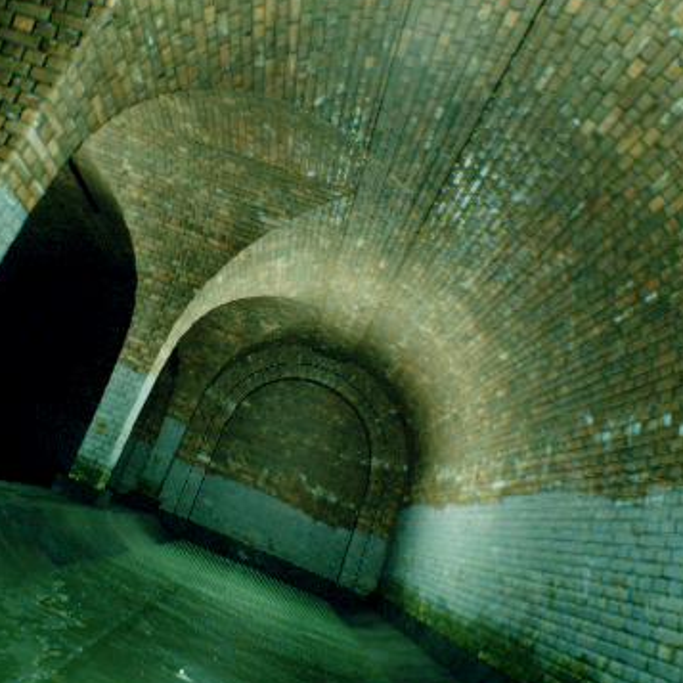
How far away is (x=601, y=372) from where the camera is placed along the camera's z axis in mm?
5767

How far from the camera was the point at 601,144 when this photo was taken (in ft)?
16.0

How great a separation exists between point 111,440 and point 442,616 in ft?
15.4

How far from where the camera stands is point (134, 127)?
7070mm

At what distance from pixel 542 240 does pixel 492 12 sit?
2.37 meters

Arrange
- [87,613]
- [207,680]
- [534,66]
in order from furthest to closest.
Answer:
[534,66] → [207,680] → [87,613]

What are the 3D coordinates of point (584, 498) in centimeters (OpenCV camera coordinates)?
(195, 128, 559)

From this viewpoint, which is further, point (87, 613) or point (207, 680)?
point (207, 680)

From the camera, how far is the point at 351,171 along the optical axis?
6.71m

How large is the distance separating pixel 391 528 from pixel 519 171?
8703 mm

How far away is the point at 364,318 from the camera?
34.2ft

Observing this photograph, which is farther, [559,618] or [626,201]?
[559,618]

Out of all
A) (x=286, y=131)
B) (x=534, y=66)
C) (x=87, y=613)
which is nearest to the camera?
(x=87, y=613)

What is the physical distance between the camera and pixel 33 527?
4.84m

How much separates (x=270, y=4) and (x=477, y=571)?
6.22 m

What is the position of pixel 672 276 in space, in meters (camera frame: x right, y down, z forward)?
(2.28, -0.48, 4.80)

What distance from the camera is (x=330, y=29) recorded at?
15.4 ft

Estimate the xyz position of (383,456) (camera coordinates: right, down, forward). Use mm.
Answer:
(763, 2315, 13044)

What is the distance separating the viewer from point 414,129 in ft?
18.4

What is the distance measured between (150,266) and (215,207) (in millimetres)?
1313

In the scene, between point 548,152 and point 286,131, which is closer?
point 548,152

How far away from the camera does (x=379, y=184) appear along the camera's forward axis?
6.58 meters

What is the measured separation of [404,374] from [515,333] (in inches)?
173
